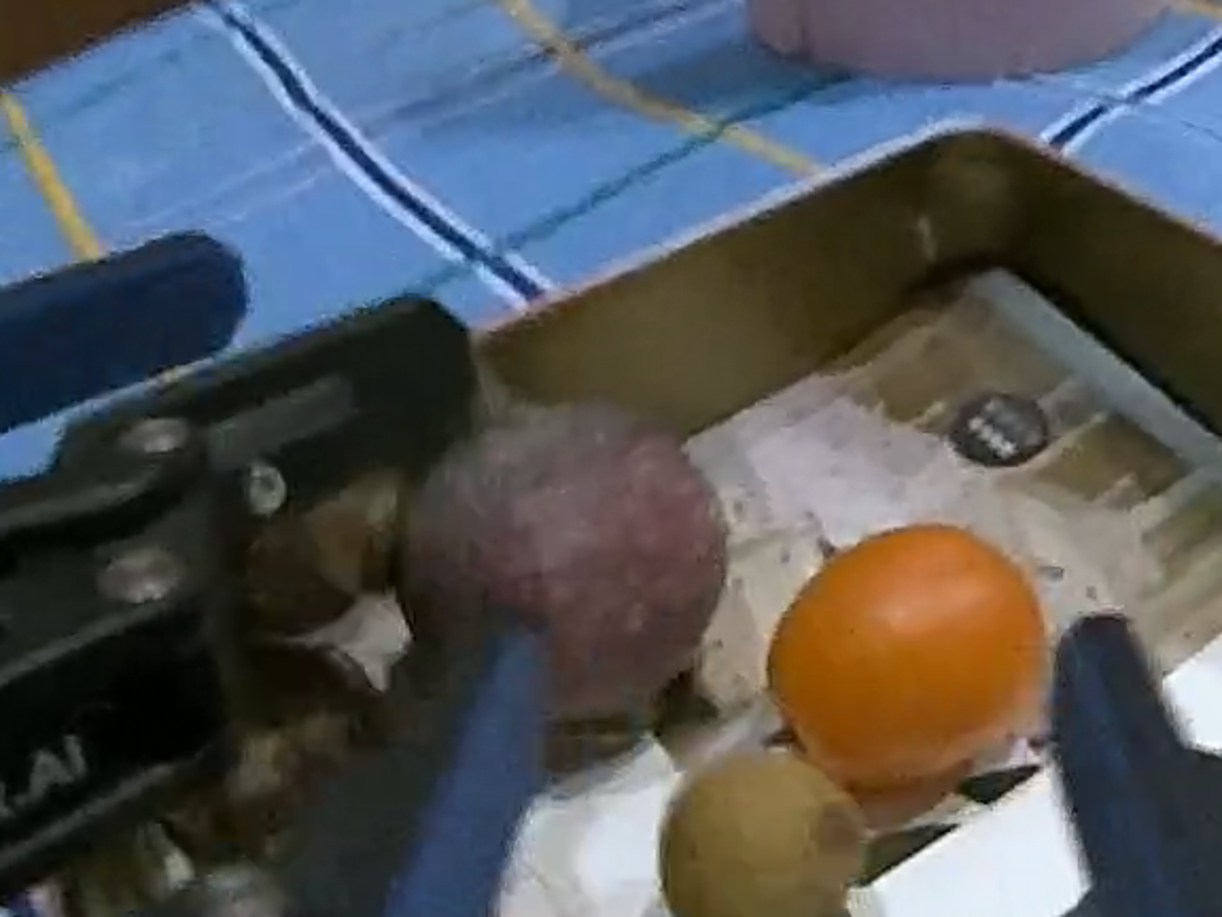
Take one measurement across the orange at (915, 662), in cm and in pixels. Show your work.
Actual size ≈ 3.5 cm
Opposite edges: (835, 557), (985, 753)
Size in pixels = √((985 - 835)² + (753 - 557)²) = 247 px
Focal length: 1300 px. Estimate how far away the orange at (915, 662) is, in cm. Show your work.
Distance from the camera = focal length × actual size / size in pixels = 1300 × 3.5 / 247 = 18.4 cm
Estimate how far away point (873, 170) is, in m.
0.243
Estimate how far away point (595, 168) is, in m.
0.345
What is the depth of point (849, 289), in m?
0.257
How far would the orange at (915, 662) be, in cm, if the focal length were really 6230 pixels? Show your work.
Distance from the camera = focal length × actual size / size in pixels = 6230 × 3.5 / 247 = 88.3 cm
